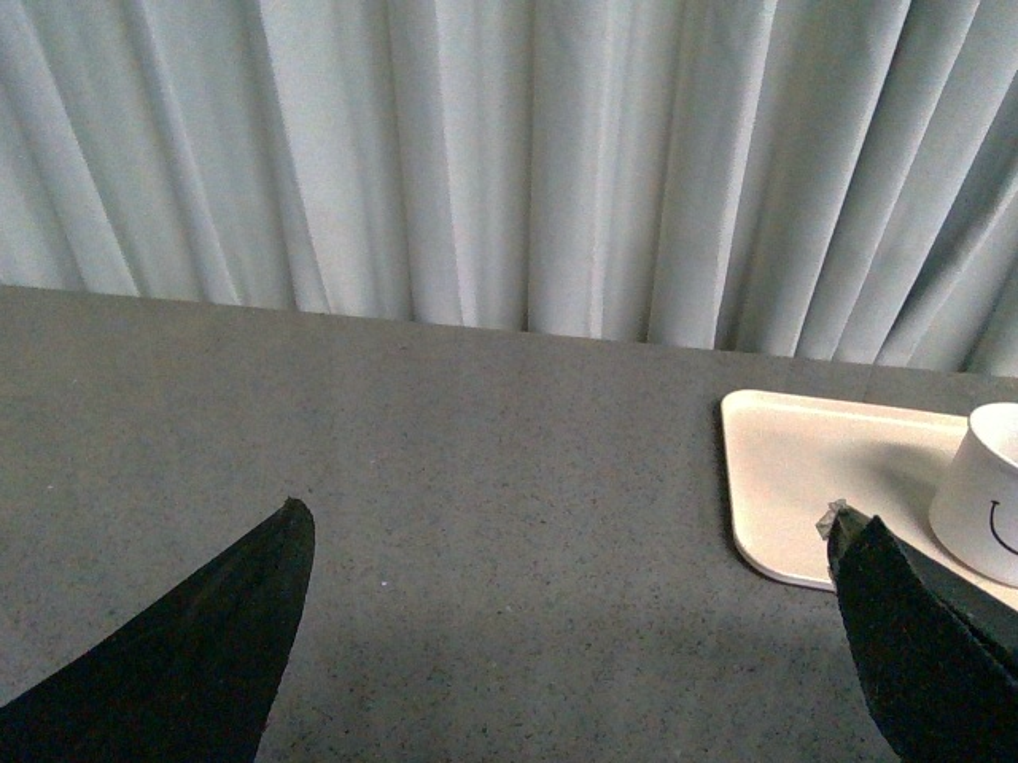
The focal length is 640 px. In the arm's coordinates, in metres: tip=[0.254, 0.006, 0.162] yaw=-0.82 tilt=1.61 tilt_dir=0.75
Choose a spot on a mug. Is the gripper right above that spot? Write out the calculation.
Mug: at (974, 512)
Where the gripper would land: below the image
Gap right in the image ≈ 0.283 m
Gap up in the image ≈ 0.228 m
Image right, in the arm's axes = (cos(yaw), sin(yaw)) = (cos(-0.82), sin(-0.82)) = (0.682, -0.731)
Image up, in the arm's axes = (-sin(yaw), cos(yaw)) = (0.731, 0.682)
Move = gap right × image right + gap up × image up = 0.283 × (0.682, -0.731) + 0.228 × (0.731, 0.682) = (0.360, -0.051) m
Goal = tip + move = (0.254, 0.006) + (0.360, -0.051) = (0.614, -0.045) m
Length of the move = √(0.360² + (-0.051)²) = 0.364 m
Lined up (within 0.02 m)? 0.364 ≥ 0.02, so no
